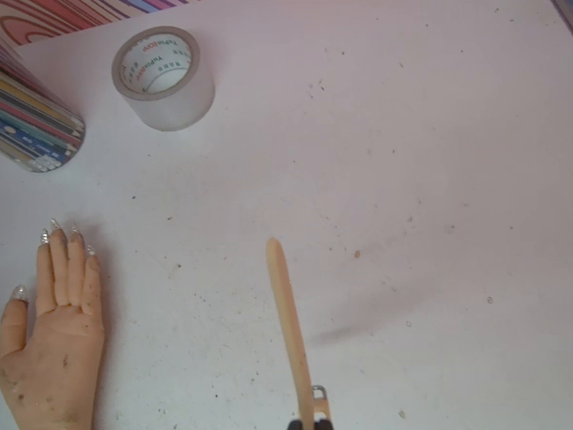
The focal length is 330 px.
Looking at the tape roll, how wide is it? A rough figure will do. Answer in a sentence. The true width of the tape roll is 88 mm.
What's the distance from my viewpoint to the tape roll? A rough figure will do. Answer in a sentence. The tape roll is at a depth of 388 mm.
